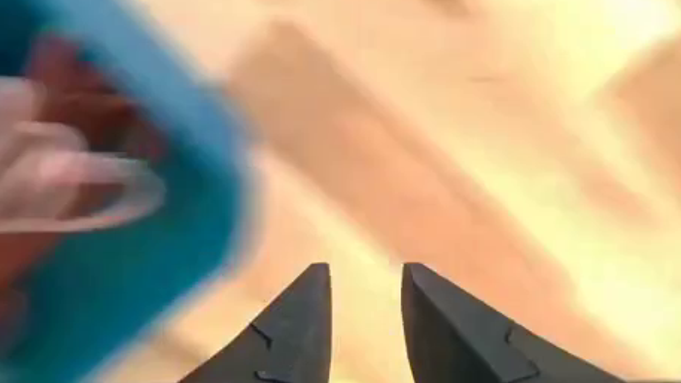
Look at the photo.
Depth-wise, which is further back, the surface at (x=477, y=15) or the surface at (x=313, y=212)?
surface at (x=313, y=212)
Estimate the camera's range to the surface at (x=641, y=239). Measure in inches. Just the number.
7.7
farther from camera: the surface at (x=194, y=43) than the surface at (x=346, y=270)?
No.
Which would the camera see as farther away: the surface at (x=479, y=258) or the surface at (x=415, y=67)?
surface at (x=479, y=258)
